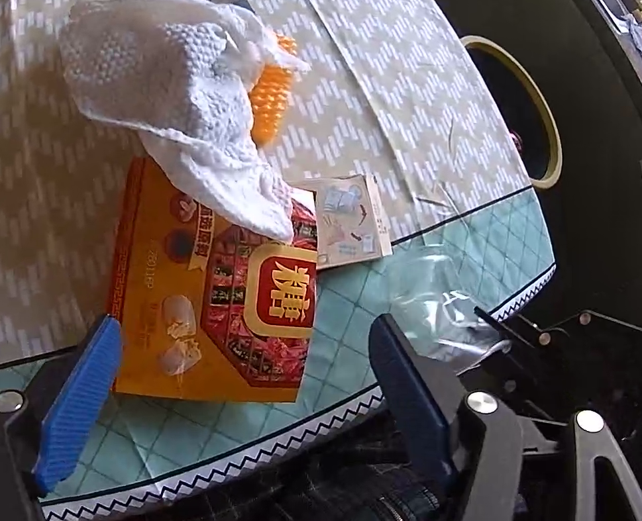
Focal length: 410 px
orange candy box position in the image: (x=209, y=301)
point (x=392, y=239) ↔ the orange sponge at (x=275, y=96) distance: 12.8 cm
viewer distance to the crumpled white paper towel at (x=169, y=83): 16.0 cm
